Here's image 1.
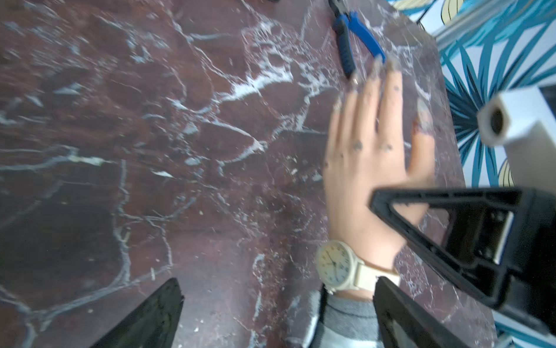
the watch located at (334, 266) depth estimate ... 16 cm
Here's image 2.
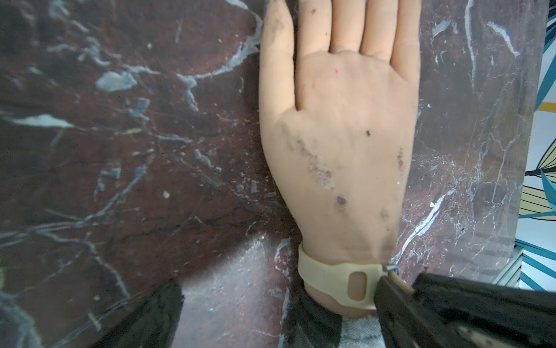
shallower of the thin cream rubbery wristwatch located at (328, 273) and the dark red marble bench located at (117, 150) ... the dark red marble bench
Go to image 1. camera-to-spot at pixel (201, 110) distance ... 21 cm
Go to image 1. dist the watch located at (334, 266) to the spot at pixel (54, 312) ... 20 cm
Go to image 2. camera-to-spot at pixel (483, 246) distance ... 33 cm
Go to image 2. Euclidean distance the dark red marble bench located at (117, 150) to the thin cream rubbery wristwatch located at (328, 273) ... 11 cm
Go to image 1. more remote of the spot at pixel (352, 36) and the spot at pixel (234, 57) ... the spot at pixel (352, 36)
